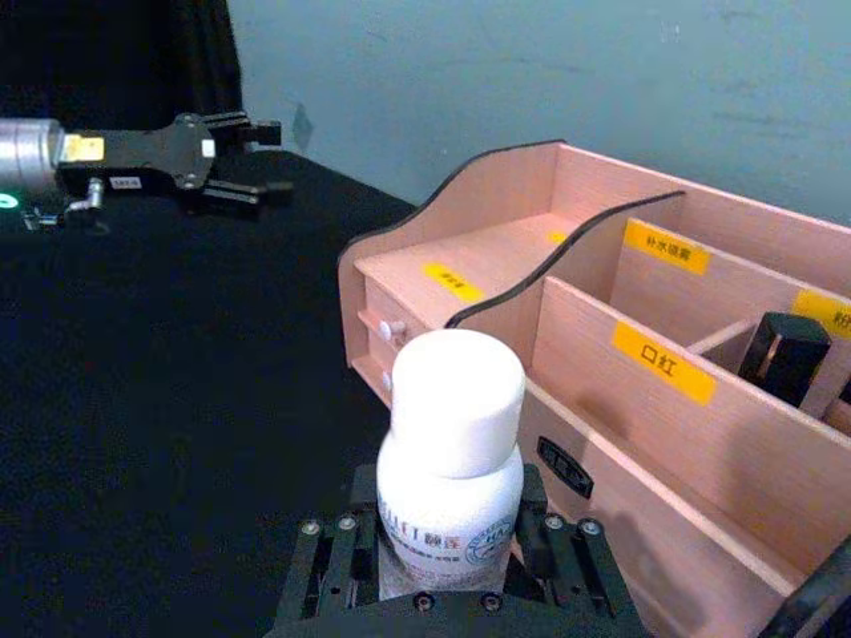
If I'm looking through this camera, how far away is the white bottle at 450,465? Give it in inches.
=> Estimated at 4.3 inches.
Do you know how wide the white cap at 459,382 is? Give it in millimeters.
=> Close to 27 millimeters.
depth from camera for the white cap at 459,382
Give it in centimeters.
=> Somewhere near 10.7 centimeters.
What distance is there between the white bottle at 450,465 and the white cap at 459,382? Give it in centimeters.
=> Straight line: 1.8 centimeters.
